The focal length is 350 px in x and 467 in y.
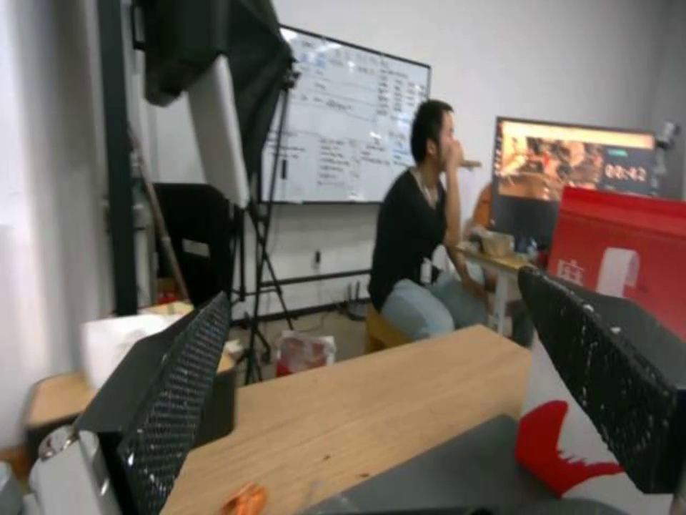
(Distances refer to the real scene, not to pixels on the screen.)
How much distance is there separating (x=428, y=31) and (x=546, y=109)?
1.736m

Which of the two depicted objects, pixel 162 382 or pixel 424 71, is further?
pixel 424 71

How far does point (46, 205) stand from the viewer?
1.537 ft

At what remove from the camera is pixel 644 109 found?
467.3cm

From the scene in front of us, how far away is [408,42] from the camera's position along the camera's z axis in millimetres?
2891

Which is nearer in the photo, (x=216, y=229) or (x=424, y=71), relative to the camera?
(x=216, y=229)

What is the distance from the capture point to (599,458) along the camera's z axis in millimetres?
387

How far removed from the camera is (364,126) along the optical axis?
270.9cm

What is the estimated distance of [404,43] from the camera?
9.441ft

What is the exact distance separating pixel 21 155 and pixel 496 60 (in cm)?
376.1

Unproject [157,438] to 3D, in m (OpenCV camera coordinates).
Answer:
(-0.041, 0.030, 0.078)

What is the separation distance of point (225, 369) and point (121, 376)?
0.429 meters

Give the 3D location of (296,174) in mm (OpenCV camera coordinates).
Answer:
(-322, -454, 2495)

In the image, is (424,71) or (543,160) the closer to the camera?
(543,160)

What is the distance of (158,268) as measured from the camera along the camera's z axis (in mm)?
2324

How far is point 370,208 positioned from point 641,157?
201.9cm

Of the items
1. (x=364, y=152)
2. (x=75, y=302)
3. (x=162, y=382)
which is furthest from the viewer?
(x=364, y=152)

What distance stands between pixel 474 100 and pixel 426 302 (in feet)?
7.359

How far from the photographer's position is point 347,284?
10.441 feet

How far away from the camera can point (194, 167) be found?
243.0cm

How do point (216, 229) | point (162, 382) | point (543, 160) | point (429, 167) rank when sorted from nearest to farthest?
1. point (162, 382)
2. point (543, 160)
3. point (429, 167)
4. point (216, 229)

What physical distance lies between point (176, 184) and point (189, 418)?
2.543m

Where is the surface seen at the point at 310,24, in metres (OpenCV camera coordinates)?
(-0.226, -1.265, 2.496)
